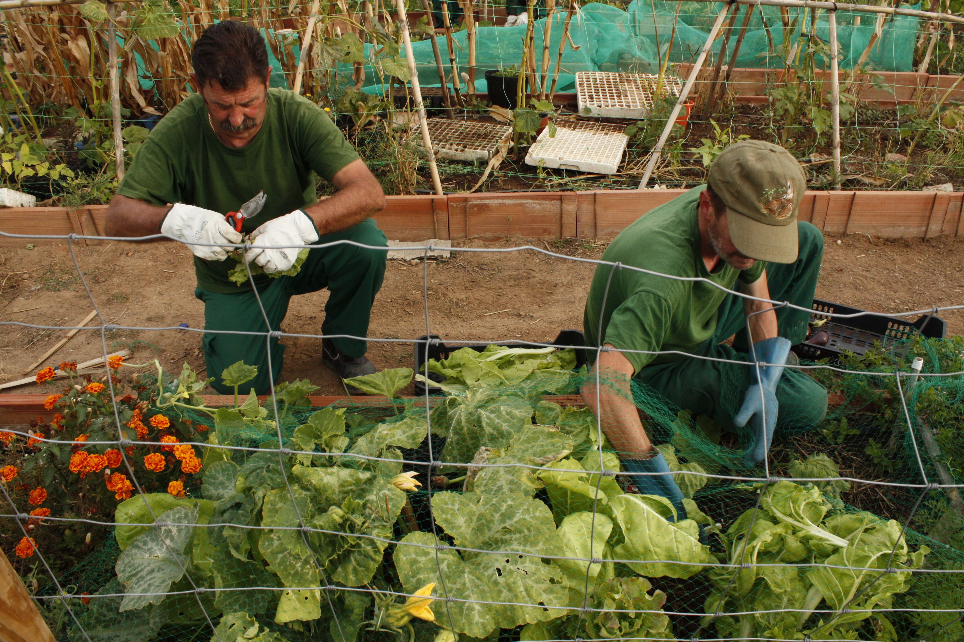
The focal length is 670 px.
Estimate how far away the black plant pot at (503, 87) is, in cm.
498.0
